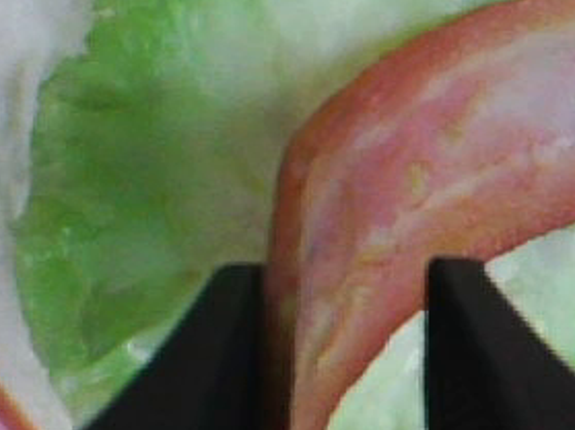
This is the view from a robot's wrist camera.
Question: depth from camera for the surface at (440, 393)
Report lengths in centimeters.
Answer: Approx. 11.4 cm.

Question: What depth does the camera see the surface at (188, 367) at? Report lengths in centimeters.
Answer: Approx. 9.5 cm.

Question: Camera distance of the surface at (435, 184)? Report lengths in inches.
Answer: Approx. 6.1 in.

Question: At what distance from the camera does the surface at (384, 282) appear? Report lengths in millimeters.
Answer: Approx. 143 mm.

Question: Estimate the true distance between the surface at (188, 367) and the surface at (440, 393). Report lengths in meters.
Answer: Approx. 0.033 m.

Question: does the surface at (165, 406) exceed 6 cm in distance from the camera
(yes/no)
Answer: Yes.

